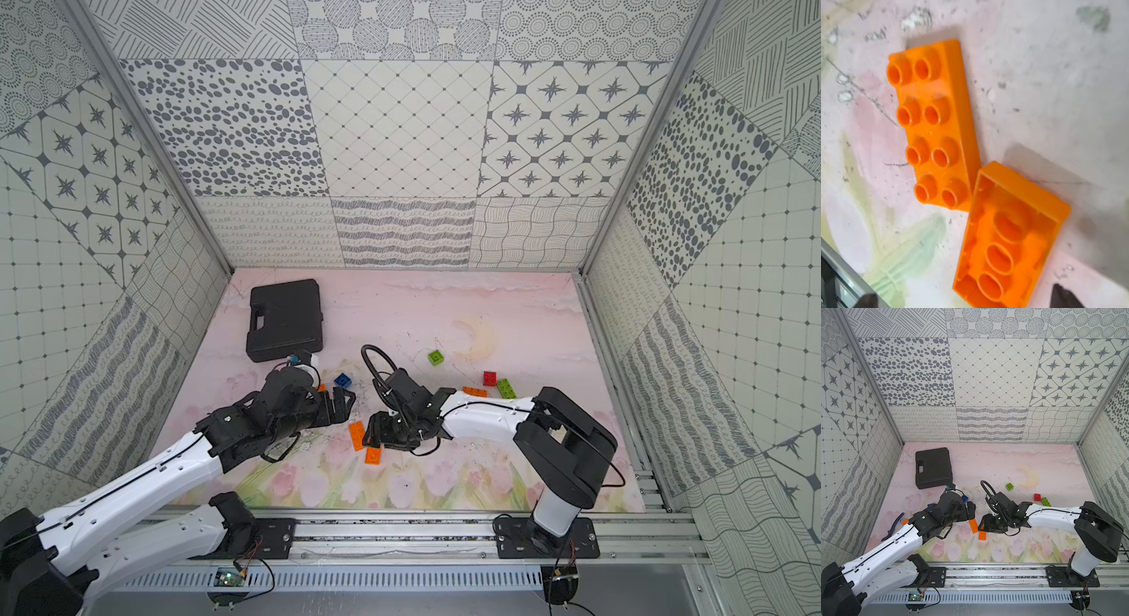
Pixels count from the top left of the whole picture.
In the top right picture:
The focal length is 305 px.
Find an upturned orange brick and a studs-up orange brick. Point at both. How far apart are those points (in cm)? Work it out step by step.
Upturned orange brick: at (1011, 249), depth ~ 11.1 cm
Studs-up orange brick: at (934, 126), depth ~ 12.0 cm
Offset across the image ~ 5.1 cm
Depth offset = 12.0 - 11.1 = 0.9 cm
Total distance = sqrt(offset across the image**2 + depth offset**2) = sqrt(5.1**2 + 0.9**2) = 5.2 cm
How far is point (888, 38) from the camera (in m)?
0.14
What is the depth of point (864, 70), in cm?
15.5
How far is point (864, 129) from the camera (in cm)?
17.1
